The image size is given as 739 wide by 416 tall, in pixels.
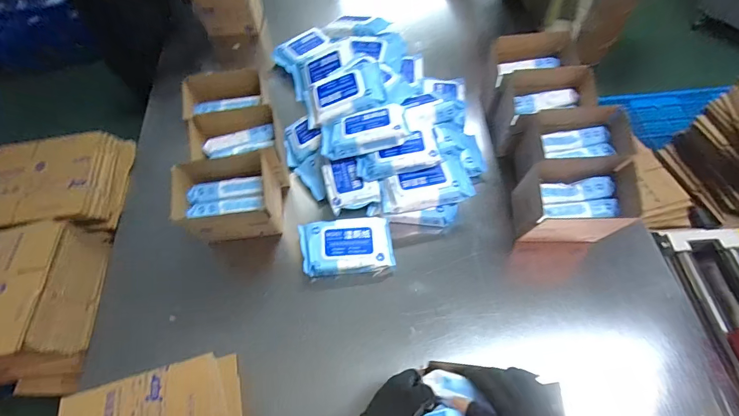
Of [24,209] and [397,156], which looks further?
[24,209]

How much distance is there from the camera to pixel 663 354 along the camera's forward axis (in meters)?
0.690

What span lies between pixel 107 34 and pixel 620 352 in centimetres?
157.8

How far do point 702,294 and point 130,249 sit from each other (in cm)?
116.5

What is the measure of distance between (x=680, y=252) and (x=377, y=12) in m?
1.409

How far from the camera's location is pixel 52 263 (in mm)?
761

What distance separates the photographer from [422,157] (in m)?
0.763

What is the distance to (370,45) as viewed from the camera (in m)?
1.019

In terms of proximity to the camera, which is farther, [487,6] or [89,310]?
[487,6]

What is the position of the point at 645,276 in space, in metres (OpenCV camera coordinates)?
(0.554, 0.138, 0.756)

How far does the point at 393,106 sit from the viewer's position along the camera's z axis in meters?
0.814

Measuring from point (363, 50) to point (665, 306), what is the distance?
90.0cm

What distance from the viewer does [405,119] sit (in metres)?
0.797

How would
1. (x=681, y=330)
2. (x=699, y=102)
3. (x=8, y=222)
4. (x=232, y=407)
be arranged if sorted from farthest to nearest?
(x=699, y=102)
(x=8, y=222)
(x=681, y=330)
(x=232, y=407)

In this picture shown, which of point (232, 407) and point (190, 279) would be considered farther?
point (190, 279)

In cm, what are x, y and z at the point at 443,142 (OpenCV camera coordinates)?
(16.2, -14.4, 82.5)

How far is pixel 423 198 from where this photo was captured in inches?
30.28

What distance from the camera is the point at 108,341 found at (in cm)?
70.5

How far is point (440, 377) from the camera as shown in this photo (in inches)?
19.88

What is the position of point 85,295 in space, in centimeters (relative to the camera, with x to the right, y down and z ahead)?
(-63.8, 19.7, 84.7)

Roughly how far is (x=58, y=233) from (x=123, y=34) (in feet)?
2.427

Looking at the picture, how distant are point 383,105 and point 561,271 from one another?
504mm

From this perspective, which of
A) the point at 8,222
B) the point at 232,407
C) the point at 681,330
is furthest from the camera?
the point at 8,222
